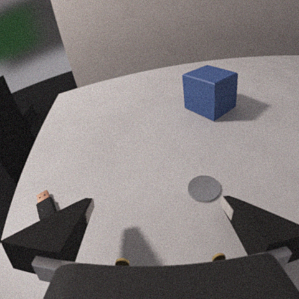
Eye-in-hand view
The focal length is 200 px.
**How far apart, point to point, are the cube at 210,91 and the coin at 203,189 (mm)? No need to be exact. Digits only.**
103

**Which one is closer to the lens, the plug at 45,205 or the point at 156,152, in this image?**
plug at 45,205

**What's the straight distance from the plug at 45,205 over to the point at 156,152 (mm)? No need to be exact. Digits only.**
112

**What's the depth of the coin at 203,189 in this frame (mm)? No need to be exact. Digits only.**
145

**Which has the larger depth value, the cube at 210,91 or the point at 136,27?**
point at 136,27

